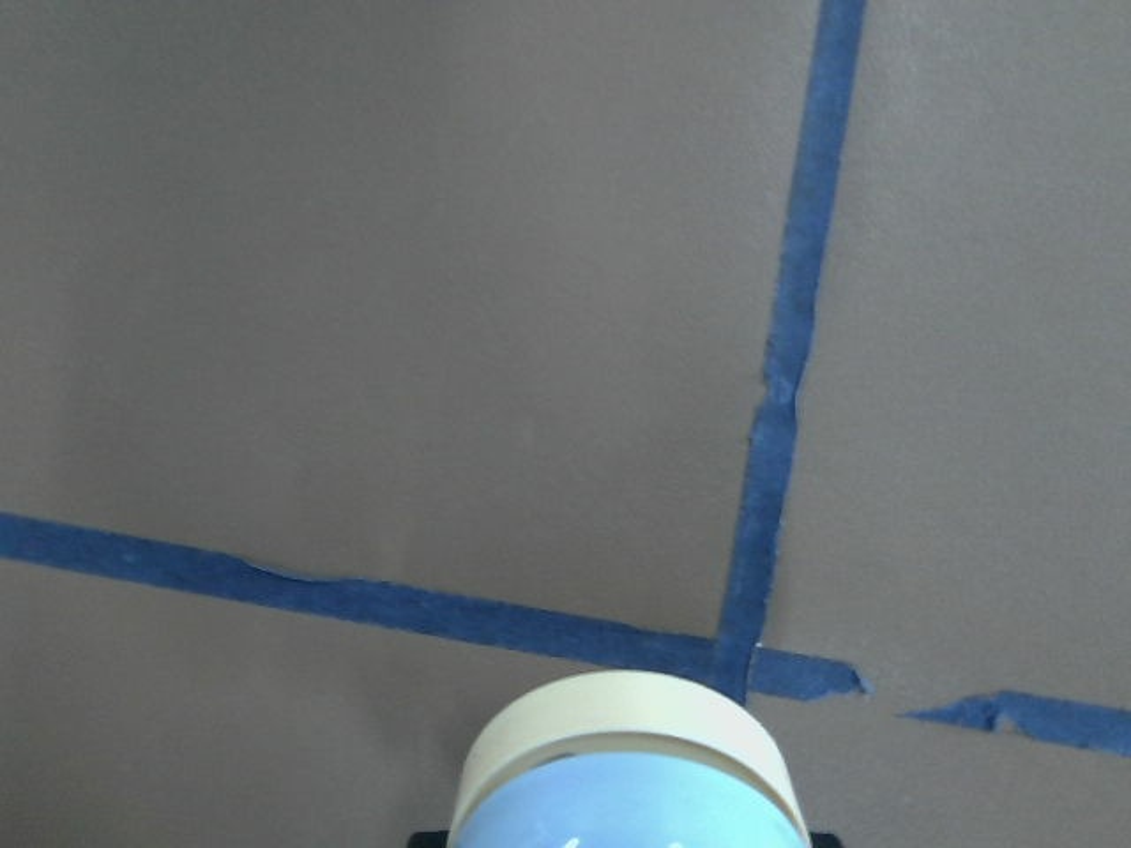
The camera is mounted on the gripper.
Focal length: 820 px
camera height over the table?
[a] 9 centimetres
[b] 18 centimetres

b

